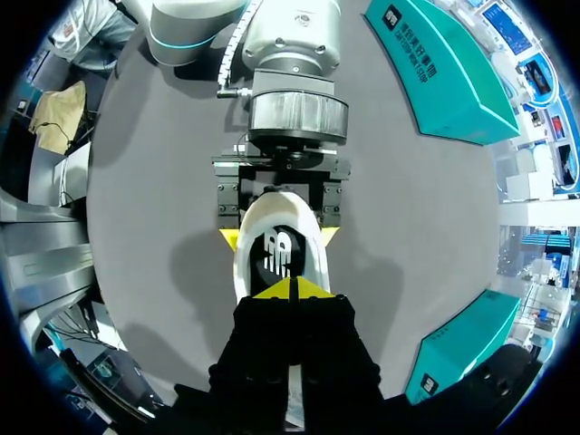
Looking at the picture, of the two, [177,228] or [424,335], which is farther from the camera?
[424,335]

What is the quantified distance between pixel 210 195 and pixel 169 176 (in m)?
0.07

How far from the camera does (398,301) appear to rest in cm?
25.6

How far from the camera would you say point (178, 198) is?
0.724ft

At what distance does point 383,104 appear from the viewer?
0.26m

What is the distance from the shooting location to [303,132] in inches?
3.82

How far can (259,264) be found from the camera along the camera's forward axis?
7.52 inches

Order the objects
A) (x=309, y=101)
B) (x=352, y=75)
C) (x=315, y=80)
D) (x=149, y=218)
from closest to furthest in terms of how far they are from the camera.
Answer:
(x=309, y=101) → (x=315, y=80) → (x=149, y=218) → (x=352, y=75)

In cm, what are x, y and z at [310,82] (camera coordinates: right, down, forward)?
(1.3, -10.2, 13.1)

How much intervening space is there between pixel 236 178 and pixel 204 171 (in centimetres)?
8.6

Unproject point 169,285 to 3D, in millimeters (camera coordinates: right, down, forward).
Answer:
(-175, 109, 214)

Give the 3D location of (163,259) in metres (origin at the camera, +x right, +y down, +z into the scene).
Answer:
(-0.180, 0.070, 0.215)

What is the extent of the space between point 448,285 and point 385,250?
0.20m

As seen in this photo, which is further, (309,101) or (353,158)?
(353,158)

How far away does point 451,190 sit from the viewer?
10.88 inches

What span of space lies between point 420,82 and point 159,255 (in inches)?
19.45

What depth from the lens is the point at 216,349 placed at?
218mm

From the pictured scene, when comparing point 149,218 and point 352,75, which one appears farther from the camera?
point 352,75

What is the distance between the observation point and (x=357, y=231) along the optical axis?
0.25 metres

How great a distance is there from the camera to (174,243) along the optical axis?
0.716 ft

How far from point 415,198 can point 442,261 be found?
0.14m

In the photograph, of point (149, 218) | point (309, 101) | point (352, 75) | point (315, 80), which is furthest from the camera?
point (352, 75)

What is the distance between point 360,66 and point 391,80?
0.07 m
